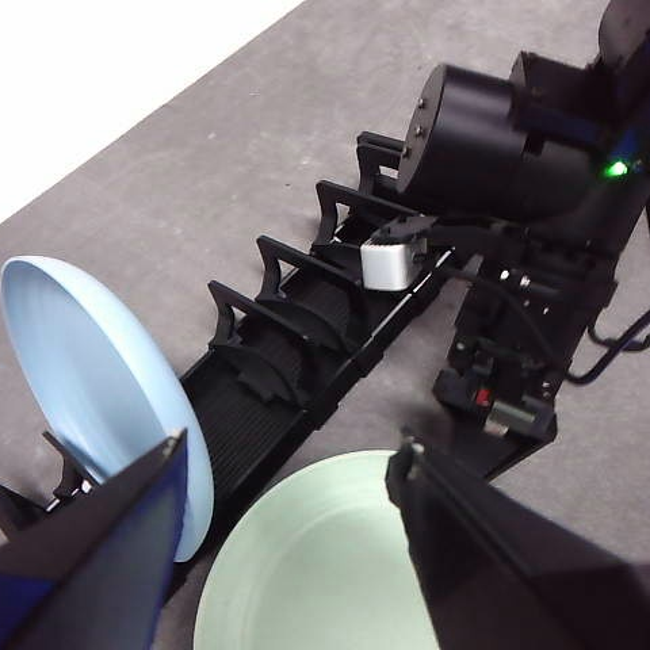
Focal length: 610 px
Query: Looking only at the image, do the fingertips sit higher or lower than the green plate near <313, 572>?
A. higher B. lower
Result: A. higher
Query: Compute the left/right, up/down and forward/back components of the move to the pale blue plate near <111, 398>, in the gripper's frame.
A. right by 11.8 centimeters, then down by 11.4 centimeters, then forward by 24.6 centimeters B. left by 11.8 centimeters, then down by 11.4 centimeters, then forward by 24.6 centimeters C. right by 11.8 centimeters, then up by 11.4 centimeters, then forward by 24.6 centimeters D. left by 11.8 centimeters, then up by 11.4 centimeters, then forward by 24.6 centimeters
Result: B. left by 11.8 centimeters, then down by 11.4 centimeters, then forward by 24.6 centimeters
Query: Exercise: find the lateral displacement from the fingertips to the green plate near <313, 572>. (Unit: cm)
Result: right by 1.3 centimeters
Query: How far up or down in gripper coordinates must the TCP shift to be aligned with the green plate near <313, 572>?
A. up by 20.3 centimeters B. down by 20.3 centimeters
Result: B. down by 20.3 centimeters
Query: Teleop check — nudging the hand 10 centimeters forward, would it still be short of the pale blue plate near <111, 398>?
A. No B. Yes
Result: B. Yes
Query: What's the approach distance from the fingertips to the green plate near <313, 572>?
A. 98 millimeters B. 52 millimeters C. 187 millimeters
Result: C. 187 millimeters
